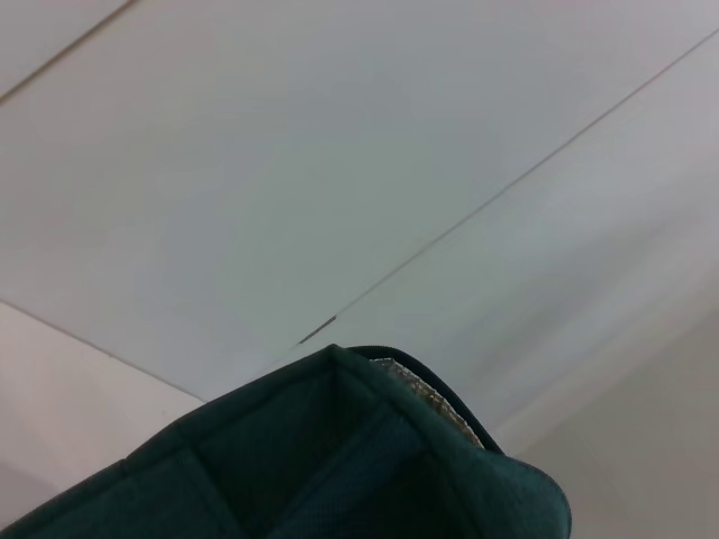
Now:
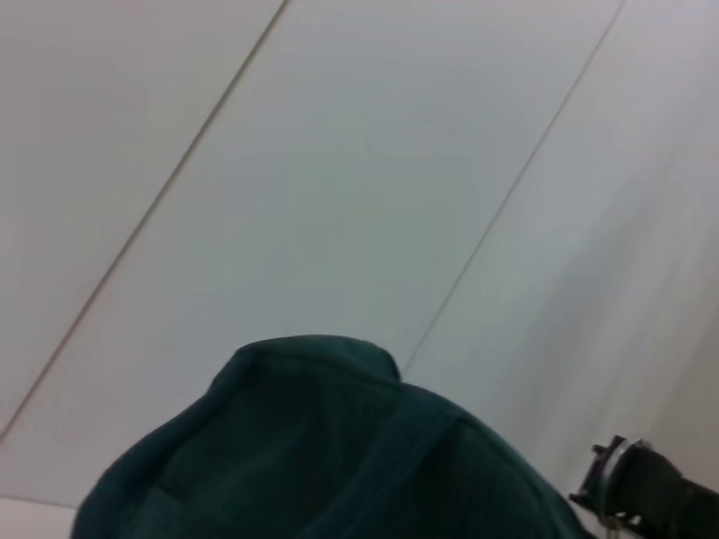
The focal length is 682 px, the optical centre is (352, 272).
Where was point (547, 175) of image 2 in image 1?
[625, 129]
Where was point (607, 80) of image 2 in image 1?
out of view
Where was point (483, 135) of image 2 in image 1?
[591, 51]
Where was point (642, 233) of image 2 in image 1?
[671, 230]
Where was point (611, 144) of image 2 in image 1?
[699, 125]
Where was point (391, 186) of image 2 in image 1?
[469, 65]
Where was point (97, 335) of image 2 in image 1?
[59, 91]
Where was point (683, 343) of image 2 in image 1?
[643, 349]
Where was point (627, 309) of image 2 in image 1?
[616, 298]
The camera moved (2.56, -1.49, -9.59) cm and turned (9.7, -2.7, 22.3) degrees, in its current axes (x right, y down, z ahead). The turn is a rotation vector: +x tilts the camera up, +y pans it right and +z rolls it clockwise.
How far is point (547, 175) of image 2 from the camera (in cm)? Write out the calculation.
Same point in image 1: (625, 129)
Lens distortion: small
Without the rotation = (625, 129) rotated by (-9.7, 2.7, -22.3) degrees = (600, 145)
Parallax in x = 600 - 547 = 53 px
Pixels from centre = 600 - 352 = 248 px
Depth = (focal length × move right - pixels from centre × move ahead) / parallax = (682 × 2.56 - 248 × (-9.59)) / 53 = (1745.92 - (-2378.32)) / 53 = 4124.24 / 53 = 77.8 cm
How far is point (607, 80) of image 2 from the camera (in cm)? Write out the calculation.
Same point in image 1: out of view, so can't triangulate
Depth ≈ 80.0 cm
